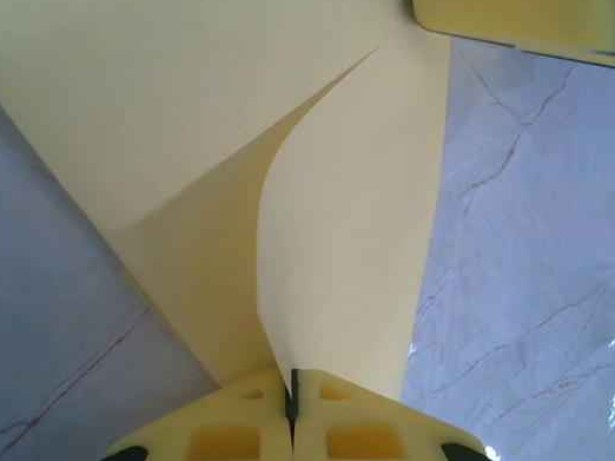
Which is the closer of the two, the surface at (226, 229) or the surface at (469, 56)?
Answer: Closer: the surface at (226, 229)
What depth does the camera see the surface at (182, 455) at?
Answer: Somewhere near 0.062 metres.
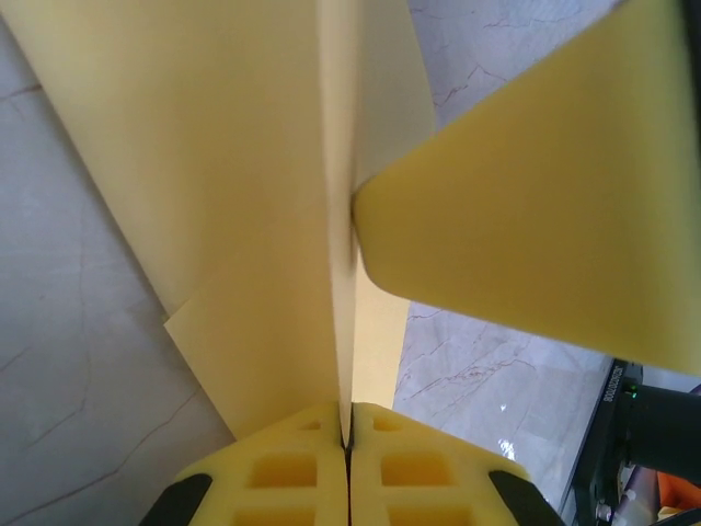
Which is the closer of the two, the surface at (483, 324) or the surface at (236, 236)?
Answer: Closer: the surface at (236, 236)
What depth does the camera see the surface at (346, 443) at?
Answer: Somewhere near 0.071 metres.
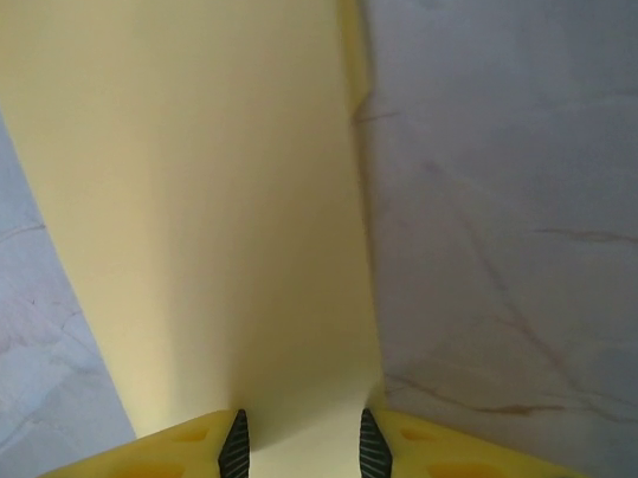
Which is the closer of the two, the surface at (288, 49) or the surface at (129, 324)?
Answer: Closer: the surface at (288, 49)
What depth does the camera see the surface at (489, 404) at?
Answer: Somewhere near 0.076 metres.
